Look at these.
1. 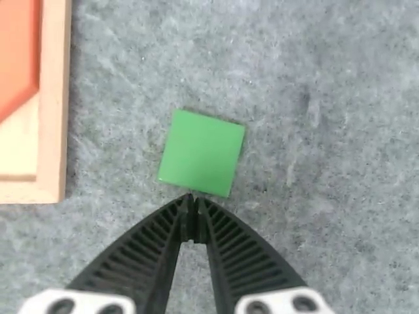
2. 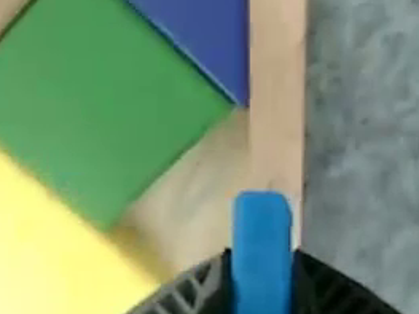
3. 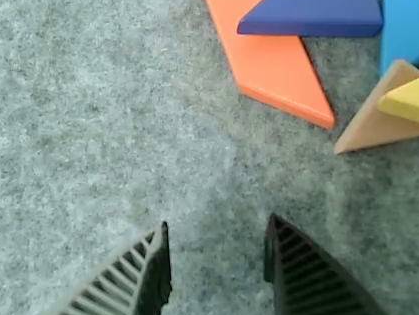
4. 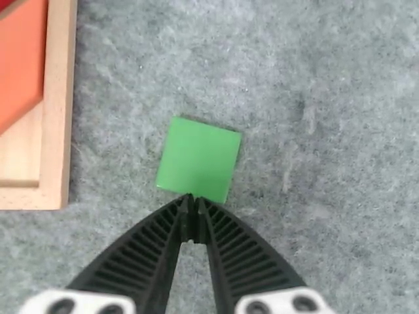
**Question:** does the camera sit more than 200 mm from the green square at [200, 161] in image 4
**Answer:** No.

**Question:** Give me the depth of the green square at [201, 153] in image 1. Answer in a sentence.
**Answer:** Looking through the camera, the green square at [201, 153] in image 1 is about 144 mm away.

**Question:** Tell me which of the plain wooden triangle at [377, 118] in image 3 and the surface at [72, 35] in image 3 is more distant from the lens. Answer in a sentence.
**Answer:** Given the plain wooden triangle at [377, 118] in image 3 and the surface at [72, 35] in image 3, the farther one from the lens is the surface at [72, 35] in image 3.

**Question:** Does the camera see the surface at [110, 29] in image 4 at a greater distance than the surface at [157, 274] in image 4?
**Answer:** Yes.

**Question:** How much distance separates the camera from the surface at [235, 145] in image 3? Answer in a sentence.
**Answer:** Relative to the camera, the surface at [235, 145] in image 3 sits at a depth of 145 mm.

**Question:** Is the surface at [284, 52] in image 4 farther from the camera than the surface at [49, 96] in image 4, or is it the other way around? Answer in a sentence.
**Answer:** Ranking the surface at [284, 52] in image 4 and the surface at [49, 96] in image 4 by depth, the farther comes out as the surface at [284, 52] in image 4.

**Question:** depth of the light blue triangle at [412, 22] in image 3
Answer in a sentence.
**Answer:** The range from the camera to the light blue triangle at [412, 22] in image 3 is 139 mm.

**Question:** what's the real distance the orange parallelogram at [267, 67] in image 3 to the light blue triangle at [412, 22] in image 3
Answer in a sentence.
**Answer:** The real-world distance between the orange parallelogram at [267, 67] in image 3 and the light blue triangle at [412, 22] in image 3 is approximately 45 mm.

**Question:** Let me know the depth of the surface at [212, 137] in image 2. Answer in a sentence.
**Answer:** The camera is separated from the surface at [212, 137] in image 2 by 132 mm.

